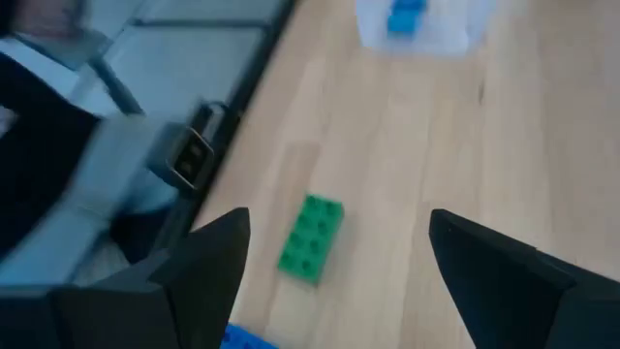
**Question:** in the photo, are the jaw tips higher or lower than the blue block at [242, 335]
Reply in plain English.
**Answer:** In the photo, the jaw tips appear higher than the blue block at [242, 335].

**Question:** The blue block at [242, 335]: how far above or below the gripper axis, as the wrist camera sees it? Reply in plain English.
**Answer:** In tool coordinates, the vertical delta from the gripper's pointing axis to the blue block at [242, 335] is 4.7 inches down.

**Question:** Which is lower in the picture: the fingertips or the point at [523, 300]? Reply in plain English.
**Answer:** The point at [523, 300] is lower in the picture.

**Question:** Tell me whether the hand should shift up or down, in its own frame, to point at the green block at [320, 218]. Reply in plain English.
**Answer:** For pointing at the green block at [320, 218], the required vertical shift in the gripper frame is down.

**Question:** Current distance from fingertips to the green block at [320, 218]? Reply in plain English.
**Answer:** From the end effector fingertips to the green block at [320, 218] it is 5.1 inches.

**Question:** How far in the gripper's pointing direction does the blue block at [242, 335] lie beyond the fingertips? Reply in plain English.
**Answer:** The approach-axis offset between the TCP and the blue block at [242, 335] is 2.4 inches.

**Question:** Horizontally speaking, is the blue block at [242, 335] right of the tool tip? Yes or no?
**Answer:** no

